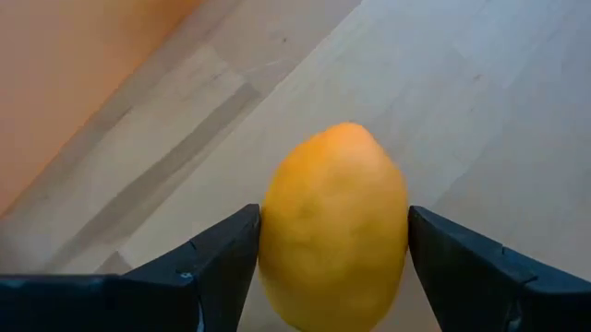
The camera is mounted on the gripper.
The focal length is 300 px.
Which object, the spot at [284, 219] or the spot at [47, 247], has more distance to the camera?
The spot at [47, 247].

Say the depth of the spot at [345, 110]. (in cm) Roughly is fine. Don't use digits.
Fourteen centimetres.

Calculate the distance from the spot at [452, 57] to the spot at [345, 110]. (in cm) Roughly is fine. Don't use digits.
Six centimetres.

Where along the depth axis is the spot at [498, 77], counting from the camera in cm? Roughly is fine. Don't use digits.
Fourteen centimetres.

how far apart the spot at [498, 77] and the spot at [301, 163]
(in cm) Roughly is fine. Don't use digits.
Eleven centimetres.

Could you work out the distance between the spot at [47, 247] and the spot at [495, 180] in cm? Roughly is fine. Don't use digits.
Twenty-two centimetres.

